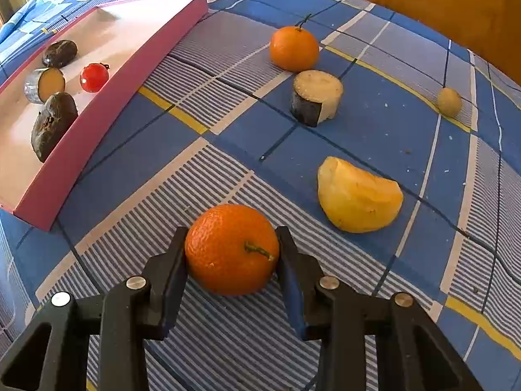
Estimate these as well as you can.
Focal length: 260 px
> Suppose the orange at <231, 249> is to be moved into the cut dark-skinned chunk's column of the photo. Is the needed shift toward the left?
No
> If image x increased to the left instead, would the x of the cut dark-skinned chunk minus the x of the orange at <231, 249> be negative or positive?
Negative
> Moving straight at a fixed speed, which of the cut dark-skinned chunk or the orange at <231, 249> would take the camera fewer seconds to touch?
The orange
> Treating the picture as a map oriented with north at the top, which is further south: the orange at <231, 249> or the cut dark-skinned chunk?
The orange
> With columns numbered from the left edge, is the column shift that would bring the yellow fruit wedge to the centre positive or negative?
Negative
